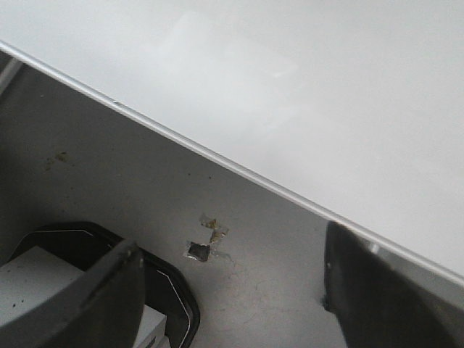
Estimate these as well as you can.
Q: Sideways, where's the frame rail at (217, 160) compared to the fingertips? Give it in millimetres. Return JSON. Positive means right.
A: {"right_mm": -23}
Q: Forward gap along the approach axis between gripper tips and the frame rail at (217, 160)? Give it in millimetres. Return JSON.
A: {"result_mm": 351}
